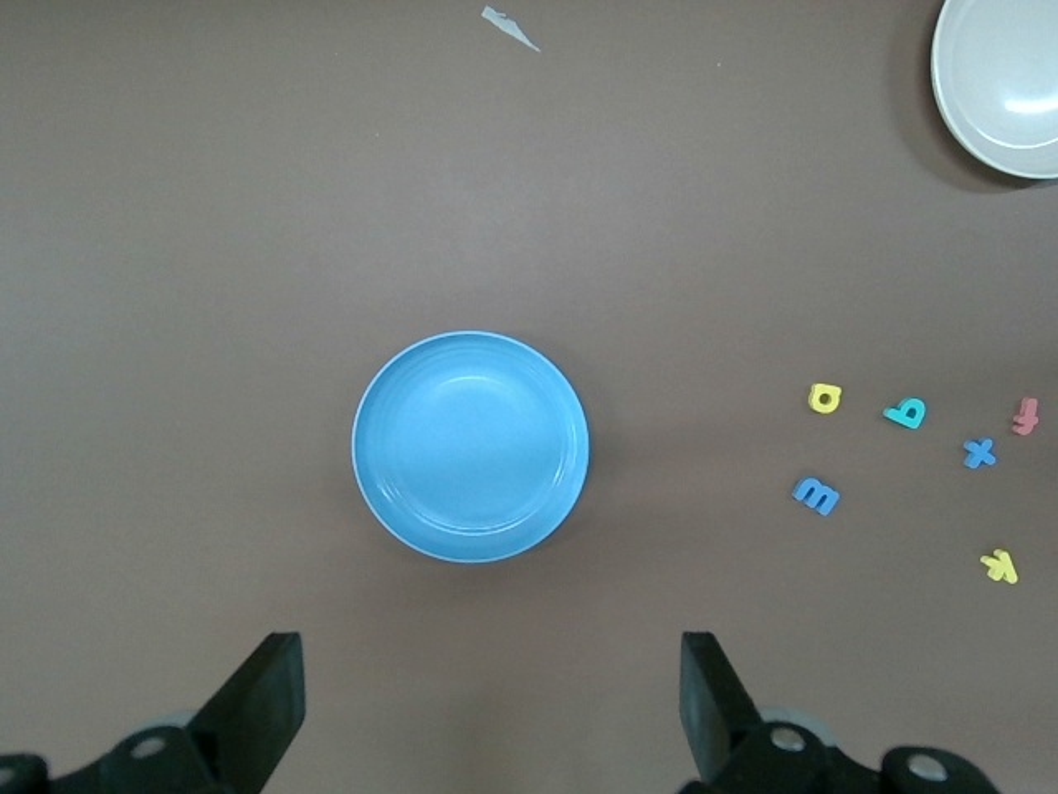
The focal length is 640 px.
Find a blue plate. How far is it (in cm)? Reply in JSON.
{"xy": [471, 425], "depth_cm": 55.2}
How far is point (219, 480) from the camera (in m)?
0.558
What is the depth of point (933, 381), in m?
0.563
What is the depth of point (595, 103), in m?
0.525
